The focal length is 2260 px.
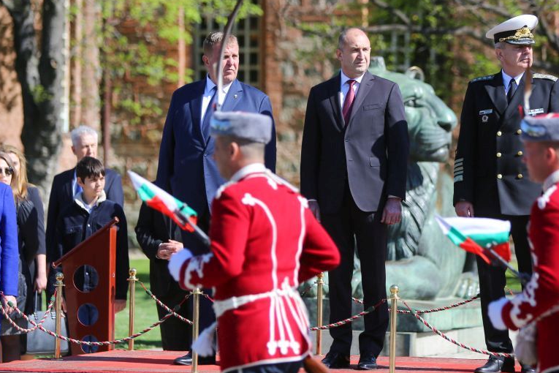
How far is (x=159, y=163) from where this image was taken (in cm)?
1406

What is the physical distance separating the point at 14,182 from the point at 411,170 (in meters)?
3.90

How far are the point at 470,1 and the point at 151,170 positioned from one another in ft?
52.3

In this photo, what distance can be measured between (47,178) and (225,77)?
19.2 metres

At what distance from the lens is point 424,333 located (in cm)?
1904

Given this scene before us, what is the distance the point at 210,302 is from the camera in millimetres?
13563

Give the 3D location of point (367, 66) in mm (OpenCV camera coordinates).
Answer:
(527, -723, 13592)

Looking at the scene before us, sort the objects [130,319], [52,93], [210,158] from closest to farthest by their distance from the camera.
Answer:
[210,158] → [130,319] → [52,93]

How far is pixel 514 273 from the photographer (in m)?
9.50

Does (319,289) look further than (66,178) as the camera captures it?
No

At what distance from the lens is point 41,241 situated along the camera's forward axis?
1743cm

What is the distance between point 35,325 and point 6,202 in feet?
3.45

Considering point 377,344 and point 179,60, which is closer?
point 377,344

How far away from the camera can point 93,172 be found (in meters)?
16.3

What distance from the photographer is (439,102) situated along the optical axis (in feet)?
66.4

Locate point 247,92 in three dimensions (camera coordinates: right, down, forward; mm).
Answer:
(-194, -565, 13607)

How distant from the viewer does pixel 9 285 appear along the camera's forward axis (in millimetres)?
14029

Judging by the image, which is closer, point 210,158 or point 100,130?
point 210,158

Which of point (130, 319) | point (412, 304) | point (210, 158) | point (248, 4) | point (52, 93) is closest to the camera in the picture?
point (210, 158)

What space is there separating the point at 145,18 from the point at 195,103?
26472 millimetres

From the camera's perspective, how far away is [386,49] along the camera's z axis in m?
40.9

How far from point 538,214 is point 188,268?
146 centimetres

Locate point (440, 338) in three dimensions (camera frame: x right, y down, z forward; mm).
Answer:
(1400, 1321, 19691)
